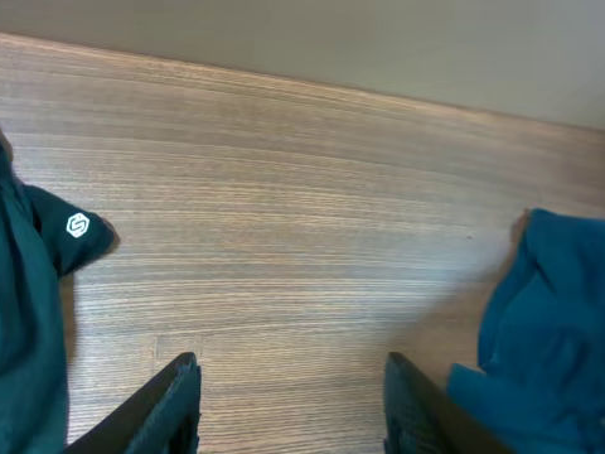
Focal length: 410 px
| larger camera distance the spot at pixel <543, 202> or the spot at pixel <313, 389> | the spot at pixel <543, 202> |
| depth at the spot at pixel <73, 331> | 325 millimetres |
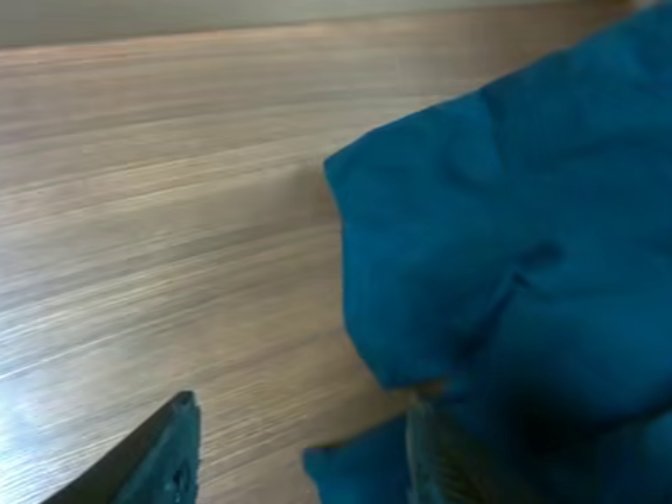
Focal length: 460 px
| larger camera distance the spot at pixel <37, 132> or the spot at pixel <34, 465> | the spot at pixel <37, 132> |
| depth at the spot at pixel <391, 461> | 357 millimetres |
